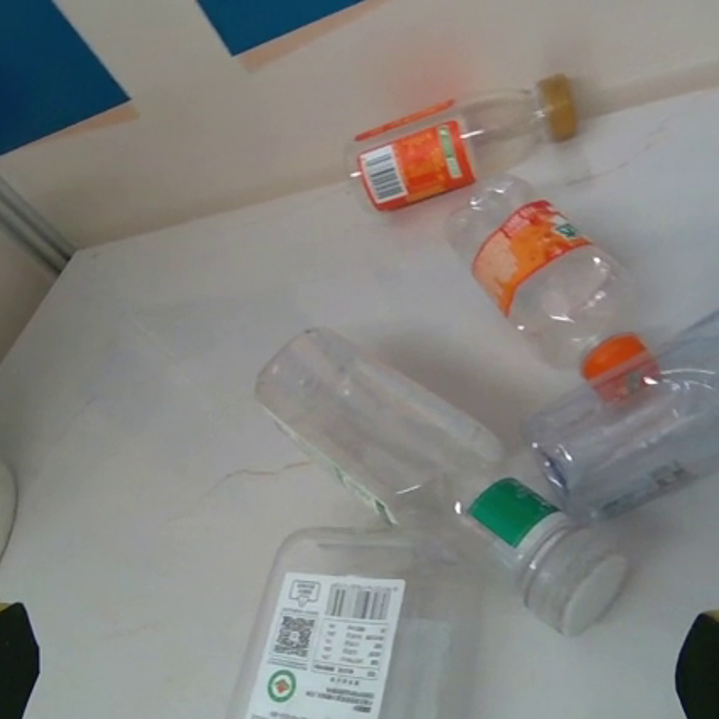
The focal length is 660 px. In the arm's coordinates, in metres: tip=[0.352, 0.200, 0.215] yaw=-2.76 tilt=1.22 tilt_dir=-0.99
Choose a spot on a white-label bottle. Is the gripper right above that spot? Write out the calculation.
White-label bottle: pixel (342, 692)
Where the gripper would land: below the image
Error right in the image ≈ -0.084 m
Error up in the image ≈ 0.046 m
Image right, in the arm's axes = (cos(yaw), sin(yaw)) = (cos(-2.76), sin(-2.76)) = (-0.928, -0.372)
Image up, in the arm's axes = (-sin(yaw), cos(yaw)) = (0.372, -0.928)
Move = error right · image right + error up · image up = -0.084 · (-0.928, -0.372) + 0.046 · (0.372, -0.928) = (0.095, -0.011) m
New position = tip + move = (0.352, 0.200) + (0.095, -0.011) = (0.447, 0.189) m
Distance to move = √(0.095² + (-0.011)²) = 0.096 m
Lined up (within 0.02 m)? 0.096 ≥ 0.02, so no
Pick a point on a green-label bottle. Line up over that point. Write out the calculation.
Green-label bottle: pixel (418, 455)
Where the gripper would land: below the image
Error right in the image ≈ -0.046 m
Error up in the image ≈ 0.145 m
Image right, in the arm's axes = (cos(yaw), sin(yaw)) = (cos(-2.76), sin(-2.76)) = (-0.928, -0.372)
Image up, in the arm's axes = (-sin(yaw), cos(yaw)) = (0.372, -0.928)
Move = error right · image right + error up · image up = -0.046 · (-0.928, -0.372) + 0.145 · (0.372, -0.928) = (0.097, -0.117) m
New position = tip + move = (0.352, 0.200) + (0.097, -0.117) = (0.449, 0.083) m
Distance to move = √(0.097² + (-0.117)²) = 0.152 m
Lined up before the move (within 0.02 m)? 0.152 ≥ 0.02, so no
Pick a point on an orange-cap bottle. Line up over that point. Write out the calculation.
Orange-cap bottle: pixel (544, 278)
Where the gripper would land: below the image
Error right in the image ≈ 0.028 m
Error up in the image ≈ 0.231 m
Image right, in the arm's axes = (cos(yaw), sin(yaw)) = (cos(-2.76), sin(-2.76)) = (-0.928, -0.372)
Image up, in the arm's axes = (-sin(yaw), cos(yaw)) = (0.372, -0.928)
Move = error right · image right + error up · image up = 0.028 · (-0.928, -0.372) + 0.231 · (0.372, -0.928) = (0.060, -0.225) m
New position = tip + move = (0.352, 0.200) + (0.060, -0.225) = (0.412, -0.025) m
Distance to move = √(0.060² + (-0.225)²) = 0.233 m
Lined up before the move (within 0.02 m)? 0.233 ≥ 0.02, so no
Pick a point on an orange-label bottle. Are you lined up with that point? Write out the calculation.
Orange-label bottle: pixel (426, 155)
Where the gripper would land: below the image
Error right in the image ≈ -0.024 m
Error up in the image ≈ 0.392 m
Image right, in the arm's axes = (cos(yaw), sin(yaw)) = (cos(-2.76), sin(-2.76)) = (-0.928, -0.372)
Image up, in the arm's axes = (-sin(yaw), cos(yaw)) = (0.372, -0.928)
Move = error right · image right + error up · image up = -0.024 · (-0.928, -0.372) + 0.392 · (0.372, -0.928) = (0.168, -0.355) m
New position = tip + move = (0.352, 0.200) + (0.168, -0.355) = (0.520, -0.155) m
Distance to move = √(0.168² + (-0.355)²) = 0.393 m
Lined up (within 0.02 m)? 0.393 ≥ 0.02, so no
